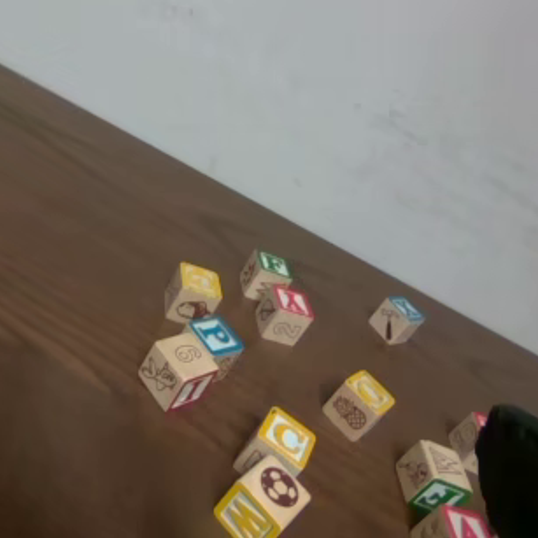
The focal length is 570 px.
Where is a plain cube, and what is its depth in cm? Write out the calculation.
Pixel: (179, 367)
Endpoints: (149, 390), (206, 350)
Size in pixels = √((206 - 149)² + (390 - 350)²) = 70 px
Real size ≈ 4.1 cm
Depth = focal length × real size / size in pixels = 570 × 4.1 / 70 = 33.4 cm
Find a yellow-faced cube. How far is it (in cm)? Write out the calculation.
Pixel: (195, 295)
Endpoints: (185, 320), (202, 269)
Size in pixels = √((202 - 185)² + (320 - 269)²) = 54 px
Real size ≈ 3.8 cm
Depth = focal length × real size / size in pixels = 570 × 3.8 / 54 = 40.1 cm
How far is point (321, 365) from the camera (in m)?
0.44
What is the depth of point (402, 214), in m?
0.60
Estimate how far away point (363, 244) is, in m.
0.63
